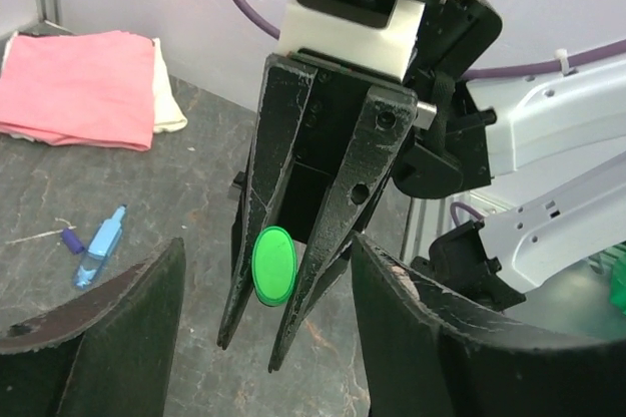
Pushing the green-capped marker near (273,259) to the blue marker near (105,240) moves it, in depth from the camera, farther
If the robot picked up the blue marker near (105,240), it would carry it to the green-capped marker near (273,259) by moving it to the right in the frame.
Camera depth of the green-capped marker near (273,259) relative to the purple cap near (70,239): closer.
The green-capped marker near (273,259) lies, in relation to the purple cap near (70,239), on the right side of it in the image.
